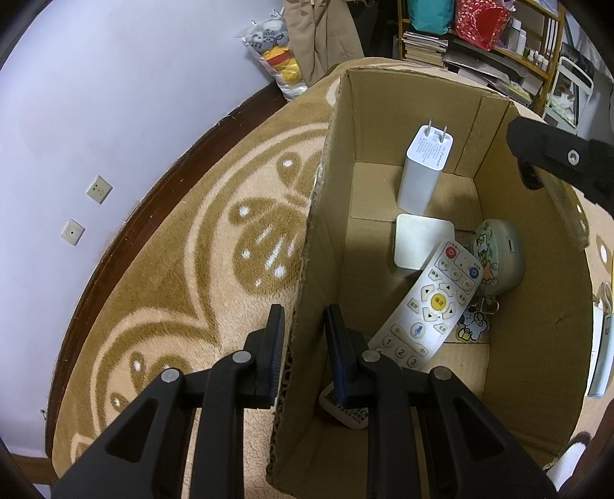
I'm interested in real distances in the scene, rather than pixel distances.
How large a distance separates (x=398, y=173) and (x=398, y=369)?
0.638 ft

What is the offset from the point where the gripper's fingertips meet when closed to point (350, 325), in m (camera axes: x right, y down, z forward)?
(0.034, 0.020, 0.036)

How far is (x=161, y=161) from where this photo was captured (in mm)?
821

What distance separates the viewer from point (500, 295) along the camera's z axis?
0.136m

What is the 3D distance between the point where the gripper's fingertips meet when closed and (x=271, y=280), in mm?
80

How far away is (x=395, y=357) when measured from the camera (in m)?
0.133

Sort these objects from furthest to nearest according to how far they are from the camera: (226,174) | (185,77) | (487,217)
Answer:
(185,77) → (226,174) → (487,217)

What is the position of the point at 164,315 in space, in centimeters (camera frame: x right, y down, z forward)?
(-14.7, 6.8, 21.2)

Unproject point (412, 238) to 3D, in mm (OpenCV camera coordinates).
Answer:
(80, -9, 163)

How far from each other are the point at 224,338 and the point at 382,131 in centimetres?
22.9

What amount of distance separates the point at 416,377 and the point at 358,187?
179 millimetres

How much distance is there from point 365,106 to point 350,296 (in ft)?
0.503

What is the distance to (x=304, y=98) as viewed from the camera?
1.093 feet

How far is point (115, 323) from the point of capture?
0.218 meters

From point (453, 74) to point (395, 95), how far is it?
369mm

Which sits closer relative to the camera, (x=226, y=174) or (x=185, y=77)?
(x=226, y=174)

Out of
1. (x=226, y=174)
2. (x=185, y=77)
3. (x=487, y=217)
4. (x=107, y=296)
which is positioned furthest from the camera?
(x=107, y=296)

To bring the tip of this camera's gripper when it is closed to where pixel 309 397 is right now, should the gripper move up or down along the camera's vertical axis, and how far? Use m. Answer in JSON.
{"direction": "down", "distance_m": 0.047}

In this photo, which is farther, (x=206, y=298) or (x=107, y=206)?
(x=107, y=206)

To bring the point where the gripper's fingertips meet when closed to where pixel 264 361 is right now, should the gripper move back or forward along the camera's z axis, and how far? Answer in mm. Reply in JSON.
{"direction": "back", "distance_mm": 53}

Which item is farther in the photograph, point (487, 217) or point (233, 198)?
point (233, 198)

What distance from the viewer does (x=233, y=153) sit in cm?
29.7

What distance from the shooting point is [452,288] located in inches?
5.33

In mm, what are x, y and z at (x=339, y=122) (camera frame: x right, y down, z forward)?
(20, -73, 120)

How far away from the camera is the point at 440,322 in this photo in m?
0.132

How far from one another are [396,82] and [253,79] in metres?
1.105

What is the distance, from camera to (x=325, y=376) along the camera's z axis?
0.150 m
